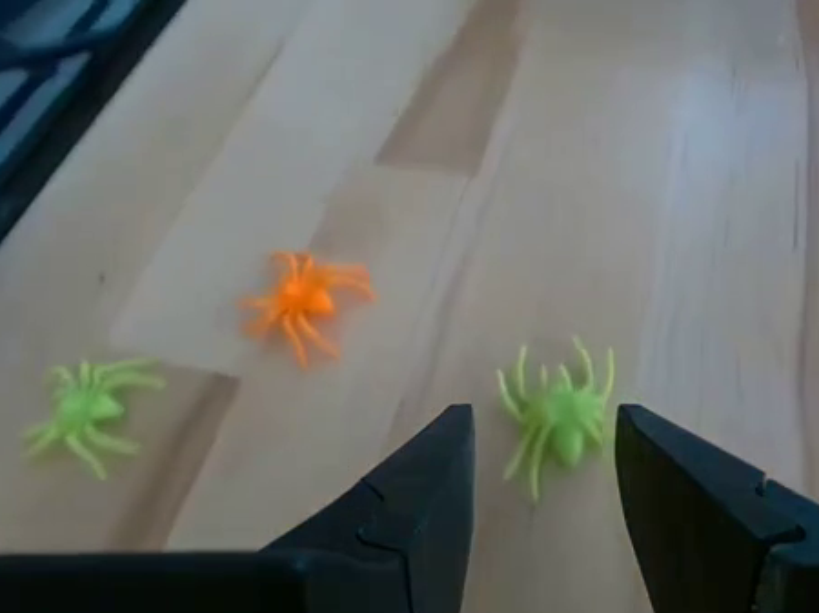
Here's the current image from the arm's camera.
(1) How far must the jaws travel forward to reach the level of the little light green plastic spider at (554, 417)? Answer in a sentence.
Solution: Counting only the direction the gripper points, the little light green plastic spider at (554, 417) is ahead of the jaw tips by 1.5 centimetres.
